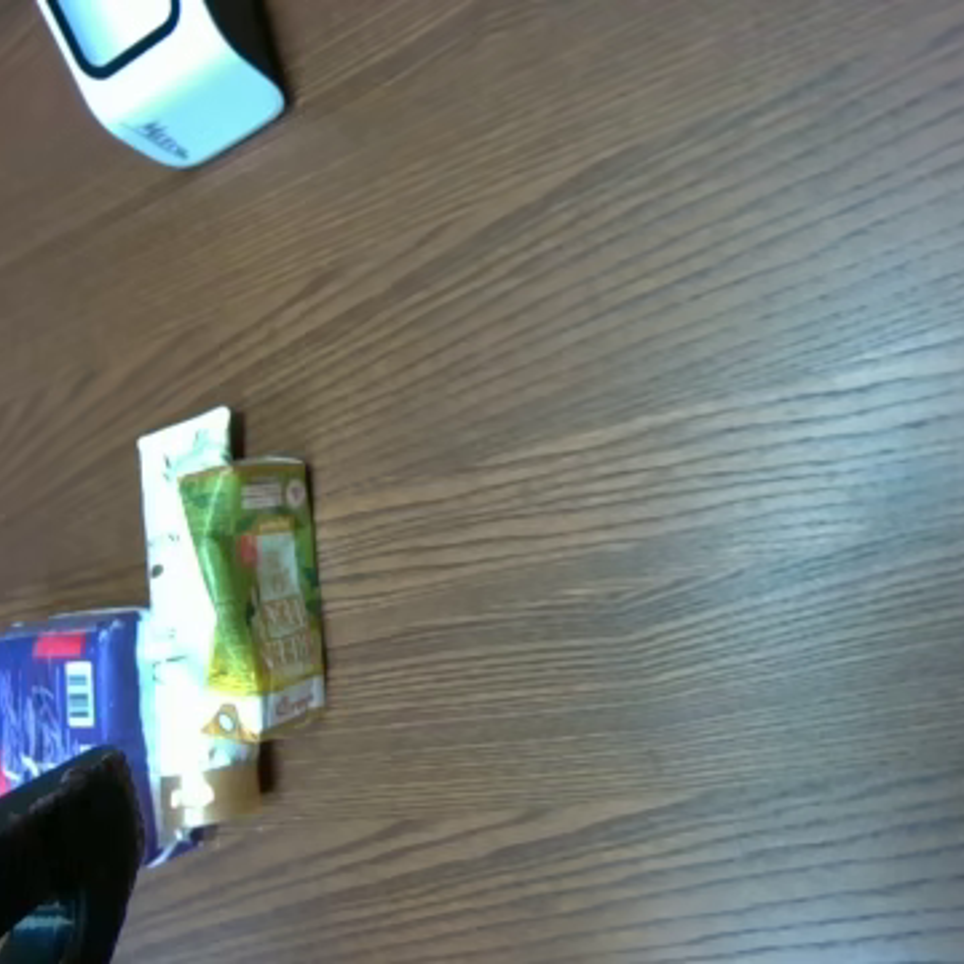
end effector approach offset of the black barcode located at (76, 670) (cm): 29.4
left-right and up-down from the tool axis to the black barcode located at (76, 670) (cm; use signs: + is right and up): [-25.1, -20.7]
